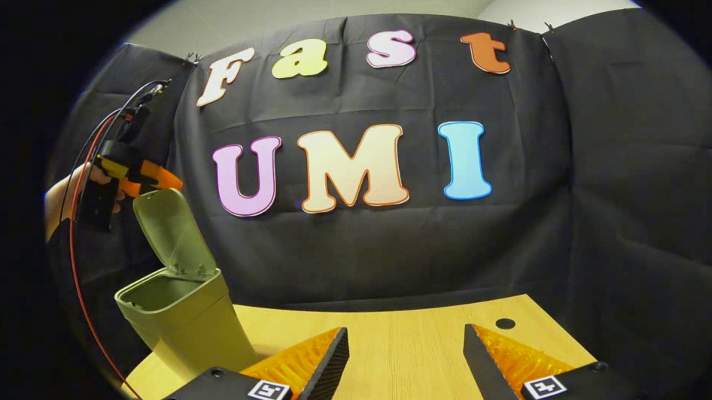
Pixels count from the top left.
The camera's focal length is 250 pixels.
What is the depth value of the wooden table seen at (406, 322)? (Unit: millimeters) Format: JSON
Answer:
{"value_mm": 620}
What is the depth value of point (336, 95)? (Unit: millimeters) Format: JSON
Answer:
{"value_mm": 837}
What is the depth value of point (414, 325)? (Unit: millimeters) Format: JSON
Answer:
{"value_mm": 602}
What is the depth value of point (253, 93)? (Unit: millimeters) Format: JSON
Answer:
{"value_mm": 876}
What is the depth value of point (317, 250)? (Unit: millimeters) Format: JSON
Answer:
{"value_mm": 839}
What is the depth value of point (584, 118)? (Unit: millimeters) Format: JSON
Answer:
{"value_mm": 605}
